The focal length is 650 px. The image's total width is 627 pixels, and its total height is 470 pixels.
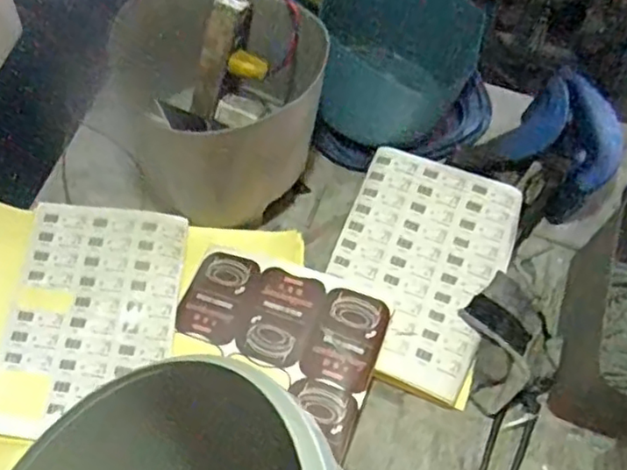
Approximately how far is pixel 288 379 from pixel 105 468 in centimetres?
30.2

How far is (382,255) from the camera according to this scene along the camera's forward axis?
77.9 centimetres

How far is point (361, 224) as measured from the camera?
31.38 inches

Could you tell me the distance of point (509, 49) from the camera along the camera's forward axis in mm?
1855

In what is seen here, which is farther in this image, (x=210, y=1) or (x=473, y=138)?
(x=473, y=138)

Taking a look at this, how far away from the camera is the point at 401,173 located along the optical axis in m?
0.827

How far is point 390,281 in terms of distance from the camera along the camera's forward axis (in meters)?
0.761

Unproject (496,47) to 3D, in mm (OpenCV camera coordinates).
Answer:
(481, -495, 1865)

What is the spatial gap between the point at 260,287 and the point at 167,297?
10.7 cm

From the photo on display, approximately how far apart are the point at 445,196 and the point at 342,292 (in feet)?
0.618

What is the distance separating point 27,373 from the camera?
2.178 feet

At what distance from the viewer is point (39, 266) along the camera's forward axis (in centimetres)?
72.0

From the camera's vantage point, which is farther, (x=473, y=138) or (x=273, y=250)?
(x=473, y=138)

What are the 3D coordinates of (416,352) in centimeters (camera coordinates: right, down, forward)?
(10.9, 12.9, 71.7)

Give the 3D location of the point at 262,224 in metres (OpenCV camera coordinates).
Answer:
(-0.063, -0.011, 0.788)

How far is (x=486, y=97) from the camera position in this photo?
94.4 centimetres

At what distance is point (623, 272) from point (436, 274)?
22.8 centimetres

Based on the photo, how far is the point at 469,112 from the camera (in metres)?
0.921

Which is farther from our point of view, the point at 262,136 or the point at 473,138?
the point at 473,138

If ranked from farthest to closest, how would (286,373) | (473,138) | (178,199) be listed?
(473,138)
(178,199)
(286,373)

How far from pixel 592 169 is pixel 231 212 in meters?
0.430

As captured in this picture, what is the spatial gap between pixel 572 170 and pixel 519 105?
0.152 metres

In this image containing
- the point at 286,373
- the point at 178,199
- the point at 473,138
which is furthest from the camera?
the point at 473,138
